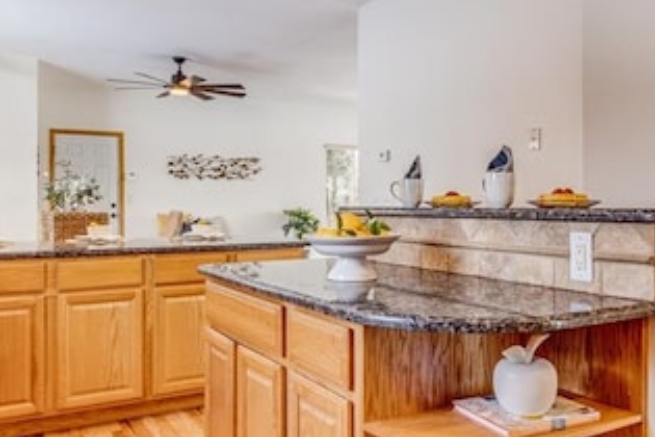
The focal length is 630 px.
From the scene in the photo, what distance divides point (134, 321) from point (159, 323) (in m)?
0.13

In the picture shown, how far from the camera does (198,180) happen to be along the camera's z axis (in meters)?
8.32

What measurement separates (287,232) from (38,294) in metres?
5.62

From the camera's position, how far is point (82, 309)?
131 inches

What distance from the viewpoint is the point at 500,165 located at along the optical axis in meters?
2.17

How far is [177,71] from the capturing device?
6.91 meters

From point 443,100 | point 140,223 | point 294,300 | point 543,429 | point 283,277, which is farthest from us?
point 140,223

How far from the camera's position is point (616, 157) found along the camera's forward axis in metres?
3.22

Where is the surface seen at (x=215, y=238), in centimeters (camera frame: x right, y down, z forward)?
(-71, 12, 413)

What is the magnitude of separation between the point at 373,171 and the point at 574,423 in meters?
3.61

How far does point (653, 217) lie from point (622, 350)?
1.26 ft

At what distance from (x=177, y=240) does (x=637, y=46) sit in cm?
286

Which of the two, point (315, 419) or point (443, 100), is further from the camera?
point (443, 100)

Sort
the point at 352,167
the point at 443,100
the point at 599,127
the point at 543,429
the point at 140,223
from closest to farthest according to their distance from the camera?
the point at 543,429 → the point at 599,127 → the point at 443,100 → the point at 140,223 → the point at 352,167

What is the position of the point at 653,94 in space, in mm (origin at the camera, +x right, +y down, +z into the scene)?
(1691, -641, 3159)

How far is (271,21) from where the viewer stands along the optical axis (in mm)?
5499

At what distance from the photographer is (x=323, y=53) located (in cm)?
656

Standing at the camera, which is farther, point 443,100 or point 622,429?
point 443,100

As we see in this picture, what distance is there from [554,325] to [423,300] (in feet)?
1.24

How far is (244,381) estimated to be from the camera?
7.18 ft

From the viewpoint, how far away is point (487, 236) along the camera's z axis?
2.07 m

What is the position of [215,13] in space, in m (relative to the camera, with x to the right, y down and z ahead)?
(-0.91, -1.69, 5.25)
